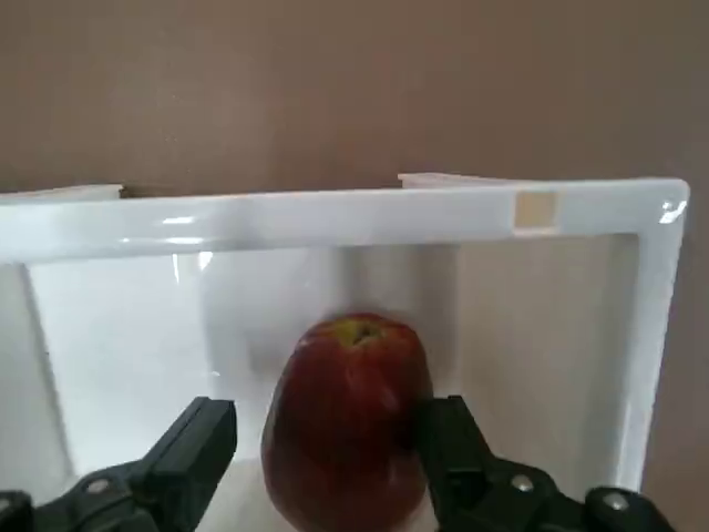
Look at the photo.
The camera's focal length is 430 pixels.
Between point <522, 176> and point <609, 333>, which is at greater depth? point <522, 176>
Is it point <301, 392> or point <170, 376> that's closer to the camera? point <301, 392>
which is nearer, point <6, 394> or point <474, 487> point <474, 487>
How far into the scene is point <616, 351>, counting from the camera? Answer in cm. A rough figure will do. 11
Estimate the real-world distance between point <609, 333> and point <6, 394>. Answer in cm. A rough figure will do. 22
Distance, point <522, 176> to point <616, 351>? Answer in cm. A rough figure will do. 11
